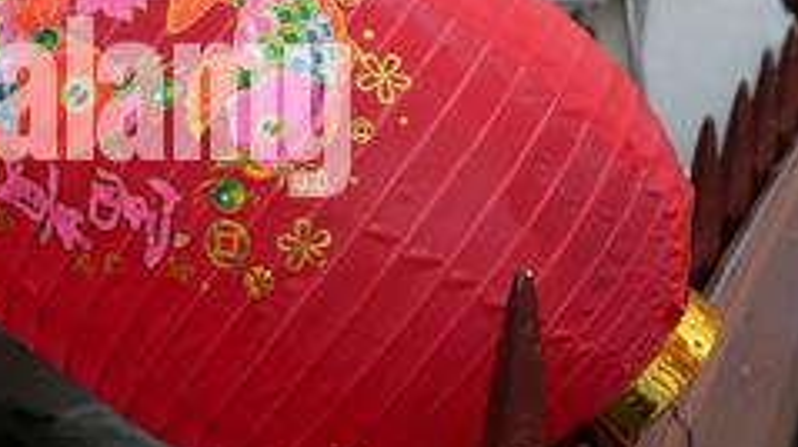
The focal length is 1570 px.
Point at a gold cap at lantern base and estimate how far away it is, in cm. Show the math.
Location: (662, 378)
Endpoints: (606, 445), (716, 311)
Size in pixels = sqrt((716 - 606)**2 + (445 - 311)**2) = 173 px
Real size ~ 8.4 cm
Distance = focal length * real size / size in pixels = 1570 * 8.4 / 173 = 76.2 cm
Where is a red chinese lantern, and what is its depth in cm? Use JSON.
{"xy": [202, 245], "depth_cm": 67.2}
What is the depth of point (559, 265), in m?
0.691
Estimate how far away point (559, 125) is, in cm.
69.1
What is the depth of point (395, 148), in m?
0.672
